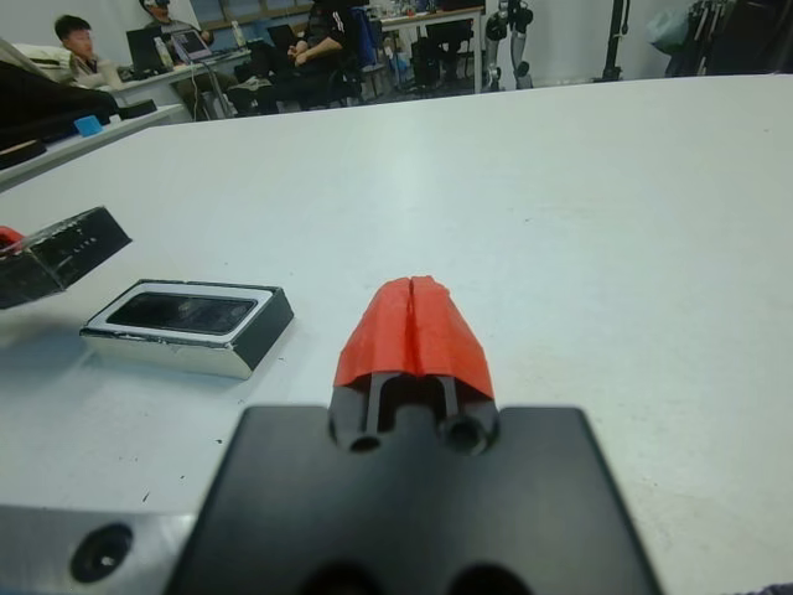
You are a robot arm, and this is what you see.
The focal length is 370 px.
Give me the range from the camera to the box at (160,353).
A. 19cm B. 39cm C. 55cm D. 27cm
A
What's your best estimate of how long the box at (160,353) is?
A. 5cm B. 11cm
B
